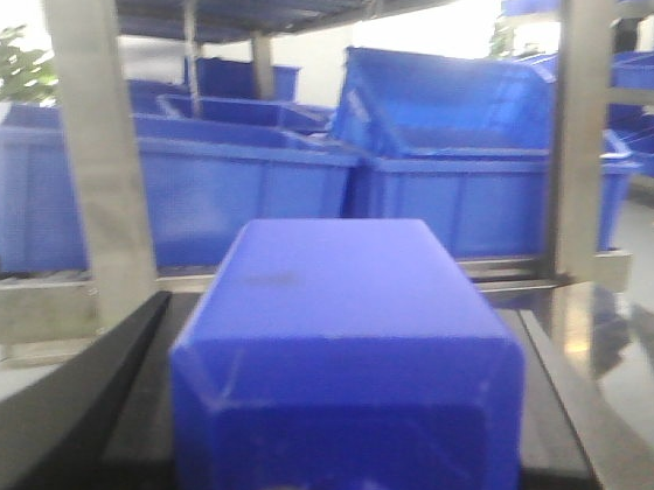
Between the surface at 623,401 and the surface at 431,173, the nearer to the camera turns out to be the surface at 623,401.
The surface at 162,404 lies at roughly 0.087 metres from the camera.
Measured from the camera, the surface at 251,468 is 0.073 metres away.
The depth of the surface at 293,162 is 0.791 metres.
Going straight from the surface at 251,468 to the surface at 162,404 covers 0.021 metres.
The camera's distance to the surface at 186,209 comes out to 0.750 metres.
